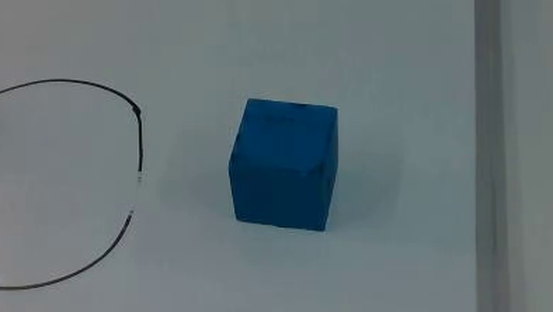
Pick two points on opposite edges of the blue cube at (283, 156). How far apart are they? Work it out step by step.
True size: about 6.7 cm
Edges: (276, 225), (290, 102)
Size in the image = sqrt((290 - 276)^2 + (225 - 102)^2) = 124 px
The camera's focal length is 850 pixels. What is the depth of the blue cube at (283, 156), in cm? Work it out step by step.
Distance = focal length * true size / size in the image = 850 * 6.7 / 124 = 45.9 cm
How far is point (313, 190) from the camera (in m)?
0.434
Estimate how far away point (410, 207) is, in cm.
47.1
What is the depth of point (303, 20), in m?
0.579
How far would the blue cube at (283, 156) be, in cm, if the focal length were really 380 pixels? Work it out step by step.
Distance = focal length * true size / size in the image = 380 * 6.7 / 124 = 20.5 cm
